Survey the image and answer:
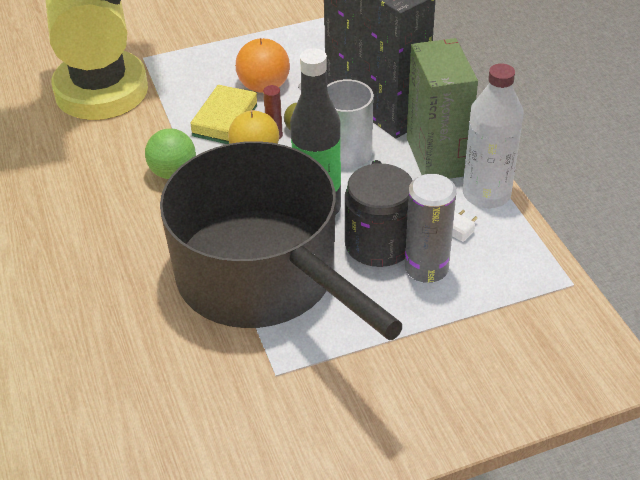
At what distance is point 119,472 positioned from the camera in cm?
104.8

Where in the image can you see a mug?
(353, 120)

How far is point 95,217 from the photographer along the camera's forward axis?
4.318ft

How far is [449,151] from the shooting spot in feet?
4.312

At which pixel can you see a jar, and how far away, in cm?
(377,214), 117.5 cm

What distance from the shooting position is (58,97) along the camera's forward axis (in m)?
1.454

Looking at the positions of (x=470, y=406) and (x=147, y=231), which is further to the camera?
(x=147, y=231)

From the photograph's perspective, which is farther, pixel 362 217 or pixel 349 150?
pixel 349 150

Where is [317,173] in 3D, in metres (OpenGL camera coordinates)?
(-0.003, 0.079, -1.211)

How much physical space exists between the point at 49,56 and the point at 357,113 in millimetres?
549

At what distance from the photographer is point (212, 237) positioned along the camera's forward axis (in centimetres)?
127.6

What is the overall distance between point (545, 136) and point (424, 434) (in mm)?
1831

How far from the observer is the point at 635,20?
3147mm

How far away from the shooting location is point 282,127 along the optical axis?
143.3 centimetres

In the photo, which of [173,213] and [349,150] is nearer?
[173,213]

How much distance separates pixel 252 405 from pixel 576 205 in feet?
5.436

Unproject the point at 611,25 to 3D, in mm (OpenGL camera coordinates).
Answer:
(893, 657, -3131)

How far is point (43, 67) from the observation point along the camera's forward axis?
61.08 inches

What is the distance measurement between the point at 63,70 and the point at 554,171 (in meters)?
1.538
